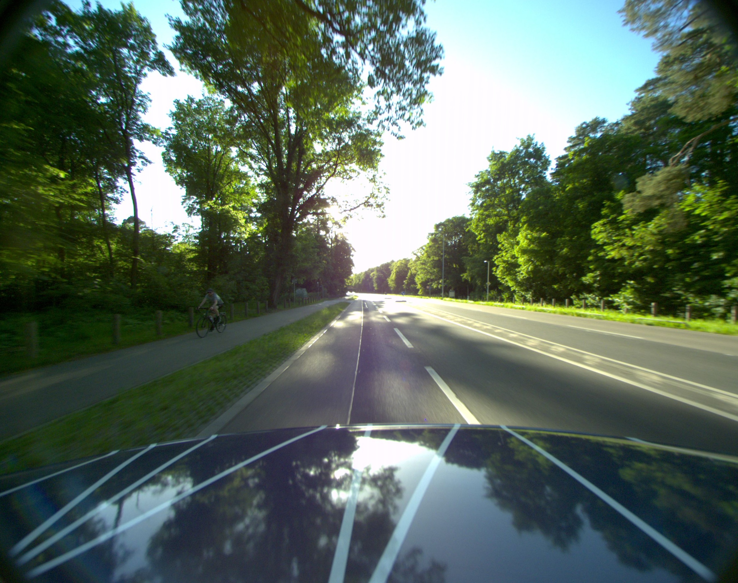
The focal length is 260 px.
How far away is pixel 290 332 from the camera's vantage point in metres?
10.9

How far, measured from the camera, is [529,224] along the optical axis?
24.5 metres

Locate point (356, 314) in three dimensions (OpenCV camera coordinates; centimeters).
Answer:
(-104, 150, 1941)

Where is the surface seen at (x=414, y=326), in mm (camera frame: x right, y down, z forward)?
(2048, 1502, 12079)

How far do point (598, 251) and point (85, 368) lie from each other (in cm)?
2531

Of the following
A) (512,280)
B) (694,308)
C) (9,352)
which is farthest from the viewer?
(512,280)

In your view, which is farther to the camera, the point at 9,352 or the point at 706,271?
the point at 706,271

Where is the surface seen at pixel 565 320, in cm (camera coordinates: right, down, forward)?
(993, 134, 1319)

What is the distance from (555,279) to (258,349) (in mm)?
28471

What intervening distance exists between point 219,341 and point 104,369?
10.6ft

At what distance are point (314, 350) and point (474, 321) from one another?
29.7ft

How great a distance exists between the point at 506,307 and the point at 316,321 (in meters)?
17.4

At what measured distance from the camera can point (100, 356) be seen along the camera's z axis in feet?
21.4

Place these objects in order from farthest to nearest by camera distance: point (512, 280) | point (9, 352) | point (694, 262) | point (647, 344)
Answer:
point (512, 280), point (694, 262), point (647, 344), point (9, 352)

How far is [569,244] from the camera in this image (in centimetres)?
1970

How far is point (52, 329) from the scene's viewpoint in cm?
767

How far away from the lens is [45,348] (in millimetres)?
6406

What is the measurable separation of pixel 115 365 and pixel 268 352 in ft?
10.7

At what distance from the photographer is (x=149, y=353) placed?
7131mm

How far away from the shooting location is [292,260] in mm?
20559

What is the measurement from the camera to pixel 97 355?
255 inches

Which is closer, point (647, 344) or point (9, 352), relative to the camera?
point (9, 352)

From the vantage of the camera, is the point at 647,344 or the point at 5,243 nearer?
the point at 5,243
